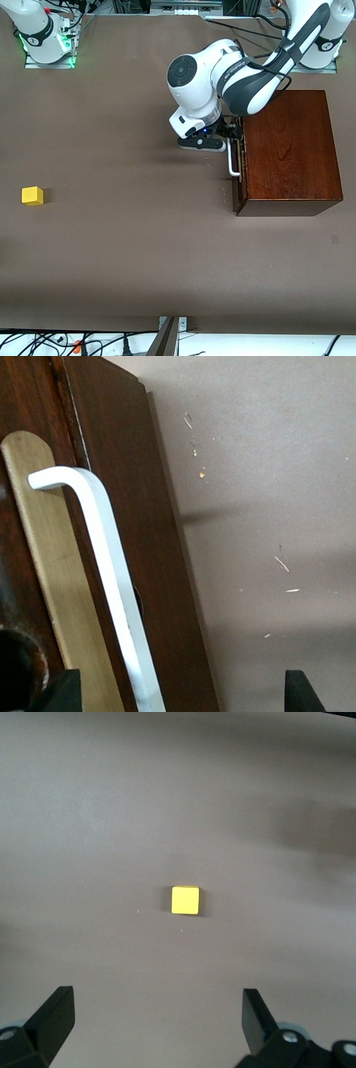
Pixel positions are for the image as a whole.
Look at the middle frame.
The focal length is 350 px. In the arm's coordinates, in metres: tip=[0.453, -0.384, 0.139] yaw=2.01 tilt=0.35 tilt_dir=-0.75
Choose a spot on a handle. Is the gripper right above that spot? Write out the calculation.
Handle: at (109, 561)
Spot straight below the gripper: (247, 583)
Offset right in the picture ≈ -0.030 m
Offset up in the picture ≈ 0.057 m
Picture right, in the arm's axes = (cos(yaw), sin(yaw)) = (cos(2.01), sin(2.01)) = (-0.425, 0.905)
Picture up, in the arm's axes = (-sin(yaw), cos(yaw)) = (-0.905, -0.425)
Move = offset right * picture right + offset up * picture up = -0.030 * (-0.425, 0.905) + 0.057 * (-0.905, -0.425) = (-0.039, -0.051) m
Target = tip + move = (0.453, -0.384) + (-0.039, -0.051) = (0.414, -0.435) m
Distance to move = sqrt((-0.039)^2 + (-0.051)^2) = 0.064 m
Lined up (within 0.02 m)? 0.064 >= 0.02, so no
